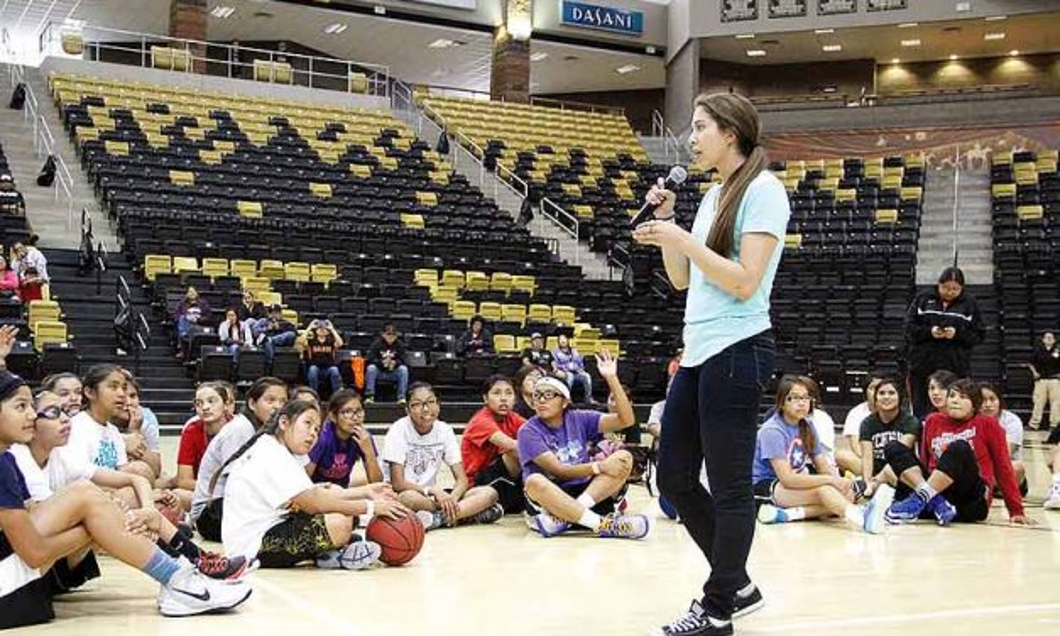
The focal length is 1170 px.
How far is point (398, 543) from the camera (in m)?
4.84
